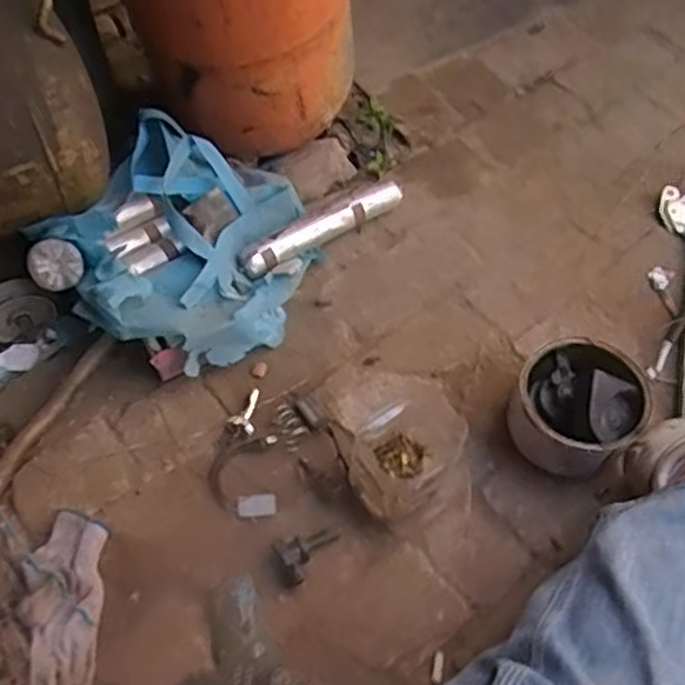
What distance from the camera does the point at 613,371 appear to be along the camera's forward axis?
2.755ft

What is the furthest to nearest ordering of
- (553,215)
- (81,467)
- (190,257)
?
1. (553,215)
2. (190,257)
3. (81,467)

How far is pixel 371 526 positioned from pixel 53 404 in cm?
44.0

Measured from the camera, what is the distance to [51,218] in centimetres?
90.4

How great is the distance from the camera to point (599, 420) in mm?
825

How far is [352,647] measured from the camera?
790 millimetres

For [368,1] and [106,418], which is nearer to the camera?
[106,418]

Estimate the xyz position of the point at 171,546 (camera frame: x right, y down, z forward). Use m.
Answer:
(-0.208, 0.248, 0.862)

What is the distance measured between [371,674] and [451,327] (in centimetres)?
45.3

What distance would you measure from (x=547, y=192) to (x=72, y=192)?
69.3 centimetres

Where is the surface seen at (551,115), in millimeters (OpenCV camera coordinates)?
(350, -380, 1224)

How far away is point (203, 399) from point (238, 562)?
0.732ft

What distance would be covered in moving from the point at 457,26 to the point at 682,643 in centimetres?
111.8

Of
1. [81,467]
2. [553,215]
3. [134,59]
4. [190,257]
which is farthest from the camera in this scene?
[134,59]

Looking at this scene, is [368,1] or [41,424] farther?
[368,1]

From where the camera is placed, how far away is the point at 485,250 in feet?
3.50

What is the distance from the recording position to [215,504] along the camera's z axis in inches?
34.92

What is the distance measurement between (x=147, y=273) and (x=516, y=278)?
0.52 meters

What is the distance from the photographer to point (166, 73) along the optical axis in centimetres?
104.0

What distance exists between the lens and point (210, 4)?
0.86 meters

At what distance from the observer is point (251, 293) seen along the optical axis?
3.262 ft

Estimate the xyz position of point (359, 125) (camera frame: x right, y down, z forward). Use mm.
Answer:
(28, -361, 1206)
